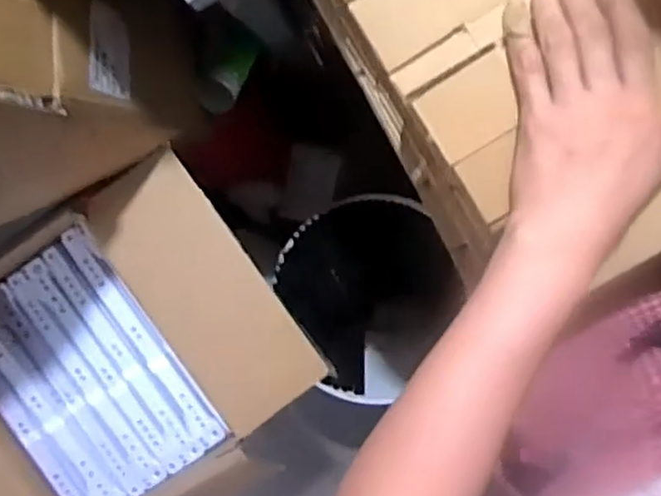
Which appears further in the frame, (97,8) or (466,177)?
(97,8)

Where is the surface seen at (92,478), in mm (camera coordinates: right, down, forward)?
(-284, 275, 796)

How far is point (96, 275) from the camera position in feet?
2.49

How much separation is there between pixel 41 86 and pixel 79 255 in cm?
30.1

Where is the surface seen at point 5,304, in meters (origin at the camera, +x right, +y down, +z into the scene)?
(-0.384, 0.066, 0.787)

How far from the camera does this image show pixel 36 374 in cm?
77.7

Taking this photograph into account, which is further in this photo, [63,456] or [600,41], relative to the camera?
[63,456]

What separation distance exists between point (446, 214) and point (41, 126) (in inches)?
12.52

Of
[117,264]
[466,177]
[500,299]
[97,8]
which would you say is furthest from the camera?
[117,264]

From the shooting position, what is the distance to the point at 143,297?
0.75m

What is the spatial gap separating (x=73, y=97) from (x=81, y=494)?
1.637 feet

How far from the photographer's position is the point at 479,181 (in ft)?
1.42

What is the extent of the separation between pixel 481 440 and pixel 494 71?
0.23 metres

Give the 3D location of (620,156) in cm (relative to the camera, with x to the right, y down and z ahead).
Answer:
(17.2, -5.5, 39.1)

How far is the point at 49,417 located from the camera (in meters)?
0.78

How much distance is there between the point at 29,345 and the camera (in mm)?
790

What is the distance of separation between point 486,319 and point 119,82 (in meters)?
0.39

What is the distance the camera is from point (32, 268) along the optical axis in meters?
0.77

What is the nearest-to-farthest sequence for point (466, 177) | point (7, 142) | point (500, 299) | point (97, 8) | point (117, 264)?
point (500, 299), point (466, 177), point (7, 142), point (97, 8), point (117, 264)

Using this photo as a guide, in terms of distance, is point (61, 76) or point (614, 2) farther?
point (61, 76)

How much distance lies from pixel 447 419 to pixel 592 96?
20.8 cm

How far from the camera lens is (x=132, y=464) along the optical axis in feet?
2.60

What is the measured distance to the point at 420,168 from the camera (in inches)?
20.70
